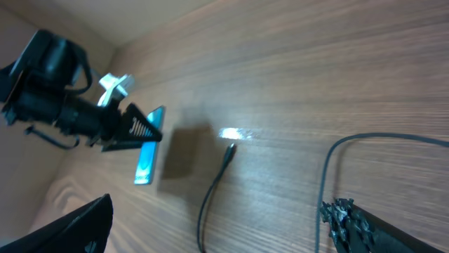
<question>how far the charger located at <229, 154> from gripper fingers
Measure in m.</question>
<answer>0.269</answer>
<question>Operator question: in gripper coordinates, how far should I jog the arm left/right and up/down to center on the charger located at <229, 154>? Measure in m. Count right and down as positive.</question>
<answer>0.009, 0.122</answer>
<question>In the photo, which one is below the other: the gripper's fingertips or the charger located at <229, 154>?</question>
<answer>the gripper's fingertips</answer>
